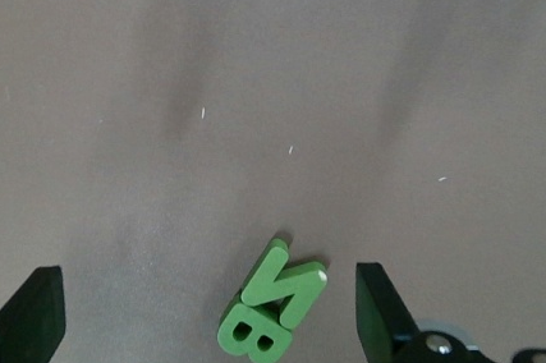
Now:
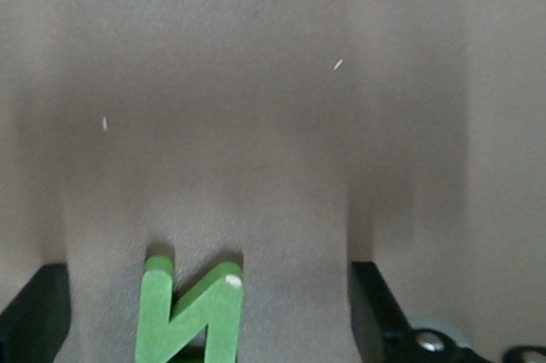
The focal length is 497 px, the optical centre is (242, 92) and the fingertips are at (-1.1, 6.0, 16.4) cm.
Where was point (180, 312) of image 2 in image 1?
[281, 279]
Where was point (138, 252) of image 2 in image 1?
[271, 232]
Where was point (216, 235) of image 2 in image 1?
[320, 243]
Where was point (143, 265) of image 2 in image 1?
[270, 241]
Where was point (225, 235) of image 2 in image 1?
[325, 246]
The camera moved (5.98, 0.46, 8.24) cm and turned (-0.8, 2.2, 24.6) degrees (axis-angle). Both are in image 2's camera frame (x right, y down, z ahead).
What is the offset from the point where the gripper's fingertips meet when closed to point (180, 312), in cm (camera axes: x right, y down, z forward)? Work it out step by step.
Same point in image 1: (281, 279)
Lens distortion: small
Corrected for the turn = (281, 279) rotated by (0.8, -2.2, -24.6) degrees = (334, 242)
Disparity in x = 334 - 180 = 154 px
Pixels from centre = 334 - 242 = 92 px
Depth = (focal length * move right - pixels from centre * move ahead) / disparity = (497 * 5.98 - 92 * 8.24) / 154 = (2972.06 - 758.08) / 154 = 2213.98 / 154 = 14.4 cm
Right of the camera = (x - centre x) * depth / focal length = (180 - 242) * 14.4 / 497 = -1.8 cm
Down from the camera = (y - centre y) * depth / focal length = (312 - 92) * 14.4 / 497 = 6.4 cm
Offset = (right, down, depth) - fingertips = (-1.8, 6.4, 14.4) - (-1.1, 6.0, 16.4) = (-0.7, 0.4, -2.0) cm
Between the fingers? yes
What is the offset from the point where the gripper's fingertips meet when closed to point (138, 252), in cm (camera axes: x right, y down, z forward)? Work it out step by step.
Same point in image 1: (271, 232)
Lens distortion: small
Corrected for the turn = (271, 232) rotated by (0.8, -2.2, -24.6) degrees = (306, 204)
Disparity in x = 306 - 138 = 168 px
Pixels from centre = 306 - 242 = 64 px
Depth = (focal length * move right - pixels from centre * move ahead) / disparity = (497 * 5.98 - 64 * 8.24) / 168 = (2972.06 - 527.36) / 168 = 2444.7 / 168 = 14.6 cm
Right of the camera = (x - centre x) * depth / focal length = (138 - 242) * 14.6 / 497 = -3.1 cm
Down from the camera = (y - centre y) * depth / focal length = (252 - 92) * 14.6 / 497 = 4.7 cm
Offset = (right, down, depth) - fingertips = (-3.1, 4.7, 14.6) - (-1.1, 6.0, 16.4) = (-2.0, -1.3, -1.8) cm
Between the fingers? maybe
